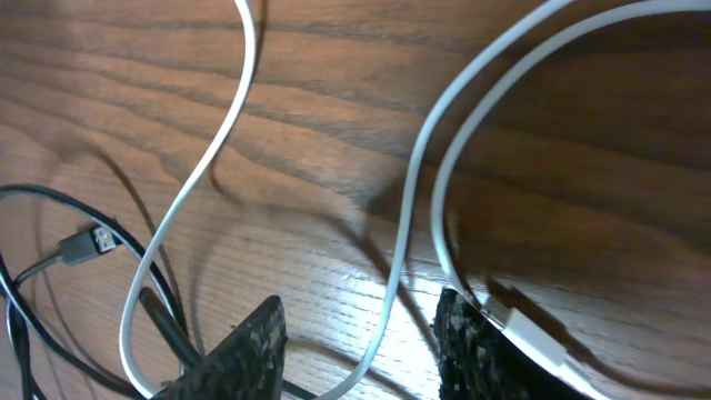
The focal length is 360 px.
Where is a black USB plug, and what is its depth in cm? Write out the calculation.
Position in the image: (92, 242)
Endpoints: (82, 232), (93, 258)
Size in pixels = sqrt((93 - 82)^2 + (258 - 232)^2) = 28 px
True size: about 1.5 cm
Depth = focal length * true size / size in pixels = 360 * 1.5 / 28 = 19.3 cm
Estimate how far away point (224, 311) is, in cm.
15.7
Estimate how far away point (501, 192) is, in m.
0.100
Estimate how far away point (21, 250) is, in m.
0.226
